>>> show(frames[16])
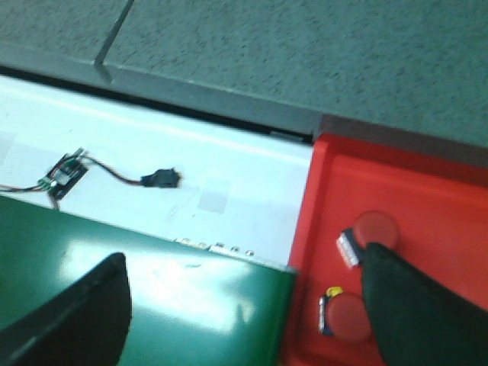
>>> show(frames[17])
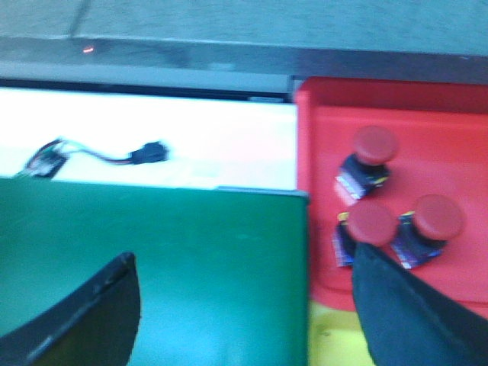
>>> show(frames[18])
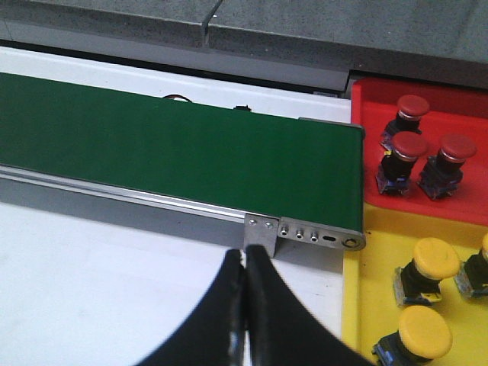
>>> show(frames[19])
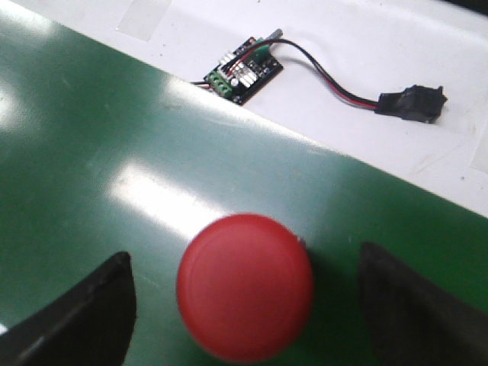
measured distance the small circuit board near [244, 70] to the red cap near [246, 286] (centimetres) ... 19.6
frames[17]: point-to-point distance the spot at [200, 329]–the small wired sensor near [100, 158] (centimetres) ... 23.8
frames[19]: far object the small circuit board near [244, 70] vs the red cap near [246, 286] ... small circuit board
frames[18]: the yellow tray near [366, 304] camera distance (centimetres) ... 36.7
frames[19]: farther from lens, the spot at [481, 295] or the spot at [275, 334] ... spot at [481, 295]
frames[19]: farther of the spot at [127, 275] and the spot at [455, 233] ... spot at [455, 233]
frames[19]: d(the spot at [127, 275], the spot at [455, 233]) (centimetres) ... 14.1
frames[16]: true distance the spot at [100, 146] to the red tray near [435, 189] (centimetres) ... 38.5
